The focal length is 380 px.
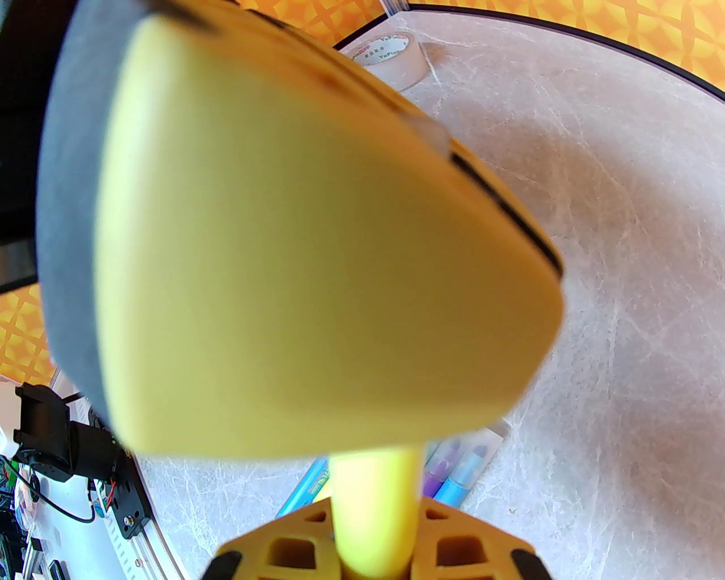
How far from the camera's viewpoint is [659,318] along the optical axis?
0.183m

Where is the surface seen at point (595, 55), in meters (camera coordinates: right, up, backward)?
(0.258, 0.287, -0.283)

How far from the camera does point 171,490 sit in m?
0.289

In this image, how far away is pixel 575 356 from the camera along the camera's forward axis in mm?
202

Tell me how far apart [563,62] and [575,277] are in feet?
0.895

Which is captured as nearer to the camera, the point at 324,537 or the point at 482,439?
the point at 324,537

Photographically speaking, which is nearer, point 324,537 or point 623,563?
point 324,537

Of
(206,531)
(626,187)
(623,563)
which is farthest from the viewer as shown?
(206,531)

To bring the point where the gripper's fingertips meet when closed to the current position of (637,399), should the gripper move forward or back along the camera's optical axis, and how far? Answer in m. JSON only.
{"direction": "forward", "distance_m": 0.084}

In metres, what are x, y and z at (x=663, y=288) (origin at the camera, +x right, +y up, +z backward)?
(0.193, 0.015, -0.187)

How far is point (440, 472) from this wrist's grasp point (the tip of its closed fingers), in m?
0.124

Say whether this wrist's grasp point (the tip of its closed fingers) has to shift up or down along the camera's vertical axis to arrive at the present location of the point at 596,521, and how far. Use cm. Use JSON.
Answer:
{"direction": "down", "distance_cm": 6.9}

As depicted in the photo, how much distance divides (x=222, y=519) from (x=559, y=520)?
9.68 inches

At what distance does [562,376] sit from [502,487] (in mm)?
74

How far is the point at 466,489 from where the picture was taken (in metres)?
0.192

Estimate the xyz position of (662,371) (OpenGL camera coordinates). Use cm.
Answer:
(17.8, -3.6, -17.1)

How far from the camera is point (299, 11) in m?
0.458

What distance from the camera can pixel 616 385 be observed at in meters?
0.183

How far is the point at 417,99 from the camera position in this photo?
354 millimetres

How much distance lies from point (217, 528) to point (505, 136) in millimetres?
410

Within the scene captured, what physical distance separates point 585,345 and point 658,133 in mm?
217

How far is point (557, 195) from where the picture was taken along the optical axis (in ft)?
0.809

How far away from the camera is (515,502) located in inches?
7.23

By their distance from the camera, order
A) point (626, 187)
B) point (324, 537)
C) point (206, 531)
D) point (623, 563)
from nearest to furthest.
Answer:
1. point (324, 537)
2. point (623, 563)
3. point (626, 187)
4. point (206, 531)

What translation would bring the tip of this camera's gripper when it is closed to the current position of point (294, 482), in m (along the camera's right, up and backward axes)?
(-0.052, -0.071, -0.156)

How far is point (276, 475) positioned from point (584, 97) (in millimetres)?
422

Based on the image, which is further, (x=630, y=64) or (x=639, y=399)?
(x=630, y=64)
